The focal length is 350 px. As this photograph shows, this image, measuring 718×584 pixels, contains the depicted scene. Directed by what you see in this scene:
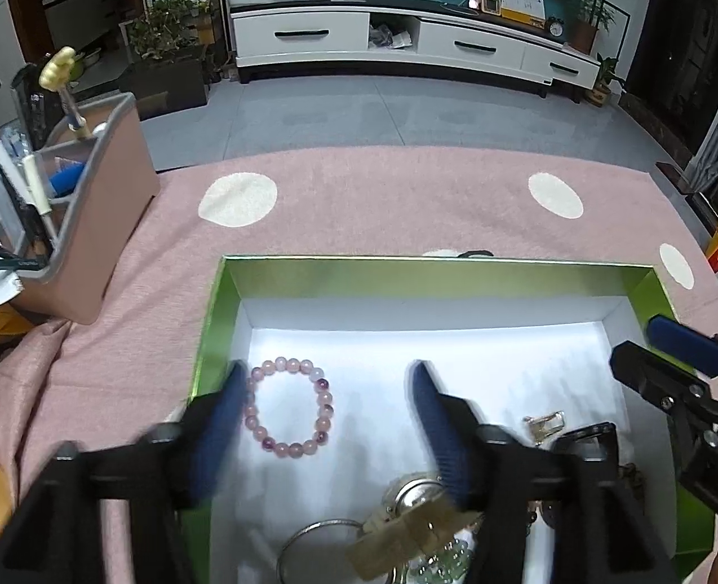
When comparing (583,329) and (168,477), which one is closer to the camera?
(168,477)

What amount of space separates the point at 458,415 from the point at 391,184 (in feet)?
0.813

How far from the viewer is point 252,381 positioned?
0.629ft

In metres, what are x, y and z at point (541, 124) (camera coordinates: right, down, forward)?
(0.900, -0.784, 1.365)

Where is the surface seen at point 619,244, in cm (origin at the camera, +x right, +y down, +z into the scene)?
(28.2, -4.7, 29.2)

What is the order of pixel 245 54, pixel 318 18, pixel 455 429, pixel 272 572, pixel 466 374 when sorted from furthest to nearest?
pixel 245 54 > pixel 318 18 > pixel 466 374 > pixel 272 572 > pixel 455 429

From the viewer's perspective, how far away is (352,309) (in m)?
0.193

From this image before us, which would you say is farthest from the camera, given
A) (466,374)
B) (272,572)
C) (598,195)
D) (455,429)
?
(598,195)

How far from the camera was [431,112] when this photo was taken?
1282 mm

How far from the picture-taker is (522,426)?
0.188 meters

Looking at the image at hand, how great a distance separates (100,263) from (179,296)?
72 millimetres

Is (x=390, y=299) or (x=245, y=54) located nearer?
(x=390, y=299)

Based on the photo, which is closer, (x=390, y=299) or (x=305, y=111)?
(x=390, y=299)

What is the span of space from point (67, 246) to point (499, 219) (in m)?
0.341

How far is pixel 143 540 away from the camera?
42 millimetres

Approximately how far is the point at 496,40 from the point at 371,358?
5.864ft

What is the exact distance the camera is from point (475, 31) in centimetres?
123.3

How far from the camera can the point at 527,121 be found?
4.473ft

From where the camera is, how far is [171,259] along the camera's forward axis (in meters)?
0.239

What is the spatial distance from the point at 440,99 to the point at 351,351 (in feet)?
4.982

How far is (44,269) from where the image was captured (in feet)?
0.485

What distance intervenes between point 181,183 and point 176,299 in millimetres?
136

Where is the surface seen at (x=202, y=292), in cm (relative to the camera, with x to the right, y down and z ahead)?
(-10.9, 0.1, 22.5)
